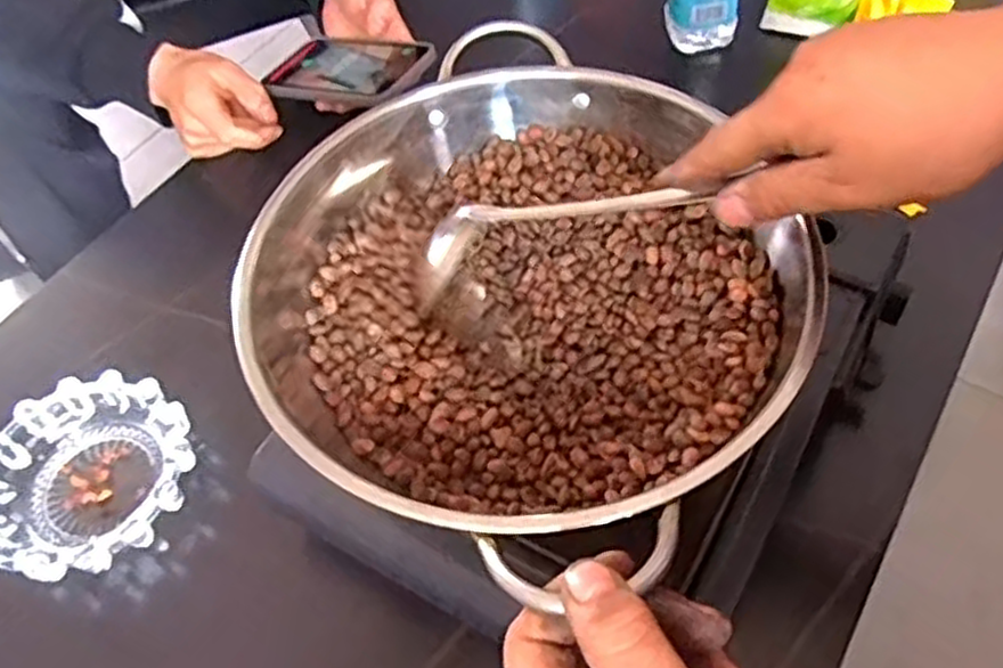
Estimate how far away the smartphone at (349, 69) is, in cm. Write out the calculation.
Edges: (270, 73), (418, 81)
Real size across the line of sight ~ 12.2 cm
Apparent size = sqrt((418 - 270)**2 + (81 - 73)**2) = 148 px
Focal length ~ 820 px
Depth = focal length * real size / apparent size = 820 * 12.2 / 148 = 67.6 cm
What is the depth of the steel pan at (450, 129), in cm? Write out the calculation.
Edges: (318, 147), (740, 459)
Real size across the line of sight ~ 25.7 cm
Apparent size = sqrt((740 - 318)**2 + (459 - 147)**2) = 525 px
Depth = focal length * real size / apparent size = 820 * 25.7 / 525 = 40.1 cm
